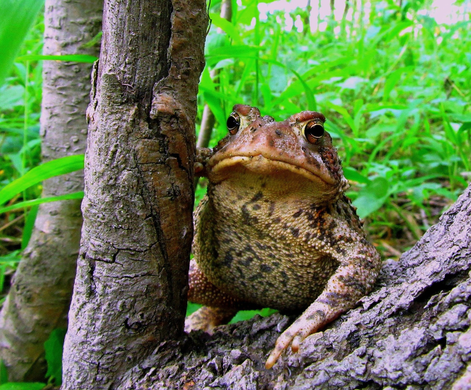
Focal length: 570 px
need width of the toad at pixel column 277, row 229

4.6 centimeters

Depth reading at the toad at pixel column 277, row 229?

15.7 centimeters

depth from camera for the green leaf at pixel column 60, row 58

15.6 centimeters

